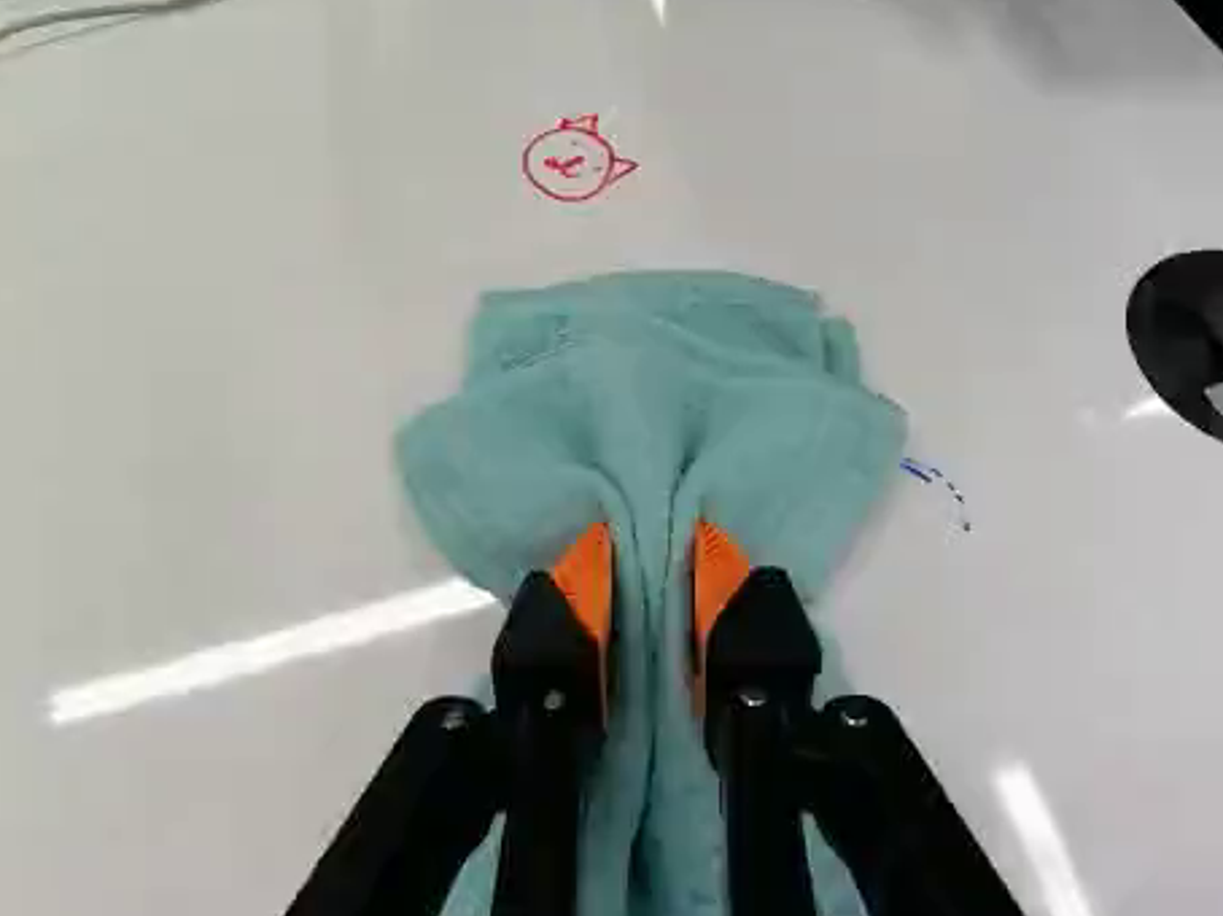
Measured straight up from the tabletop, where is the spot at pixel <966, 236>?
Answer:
It's 0 centimetres up.
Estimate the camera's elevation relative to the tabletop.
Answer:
It's 22 centimetres up.
